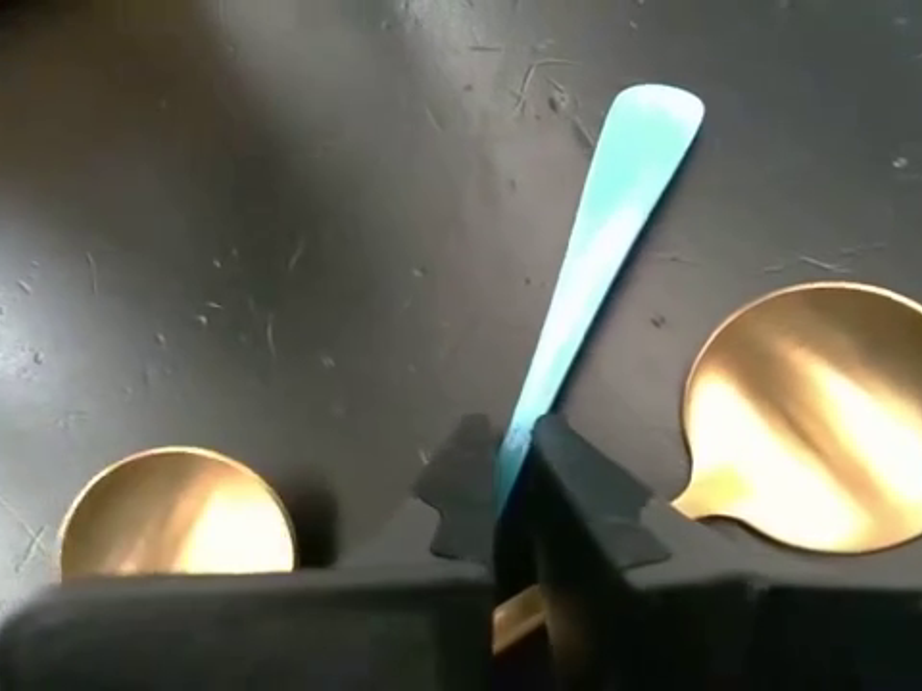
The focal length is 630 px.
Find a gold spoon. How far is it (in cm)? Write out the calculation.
Position in the image: (838, 404)
Opposite edges: (805, 547), (870, 286)
Apparent size = √((870 − 805)² + (547 − 286)²) = 269 px
Actual size ≈ 4.0 cm
Distance = focal length × actual size / apparent size = 630 × 4.0 / 269 = 9.4 cm
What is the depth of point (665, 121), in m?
0.112
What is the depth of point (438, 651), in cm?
3.7
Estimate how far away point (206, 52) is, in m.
0.154
